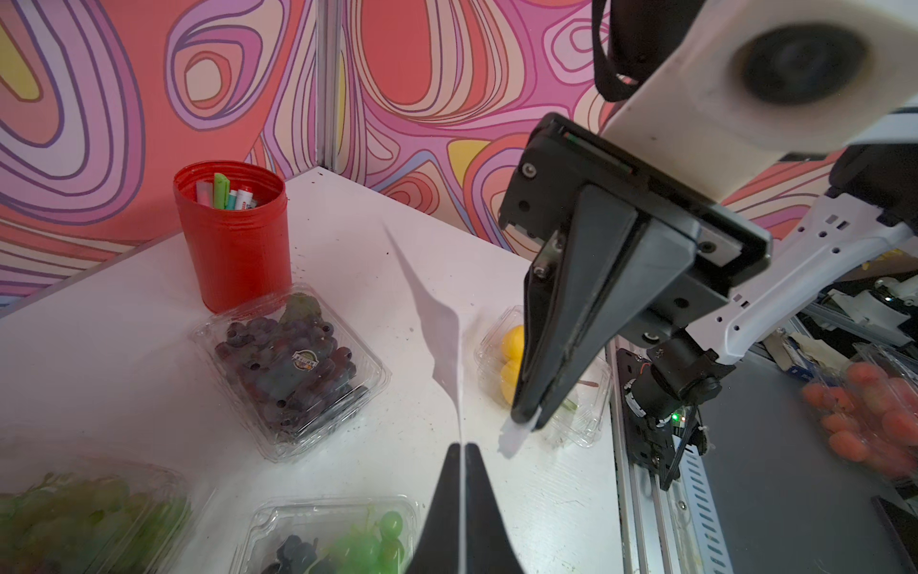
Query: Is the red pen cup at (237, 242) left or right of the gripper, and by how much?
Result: From here, 248 millimetres left.
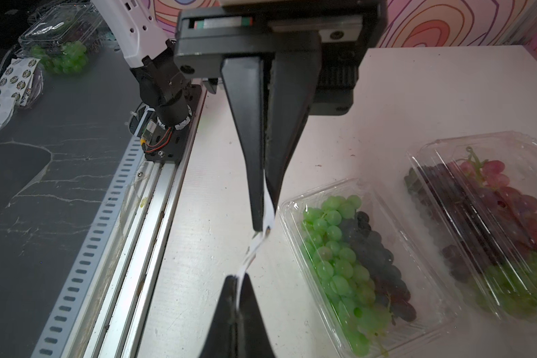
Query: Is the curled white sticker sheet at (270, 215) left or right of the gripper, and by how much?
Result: From here, 15 millimetres right.
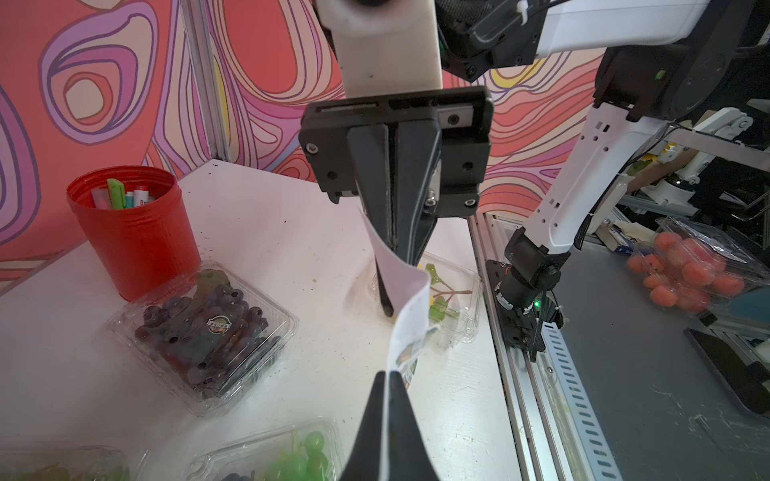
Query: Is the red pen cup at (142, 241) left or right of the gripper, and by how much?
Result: From here, 307 millimetres left.
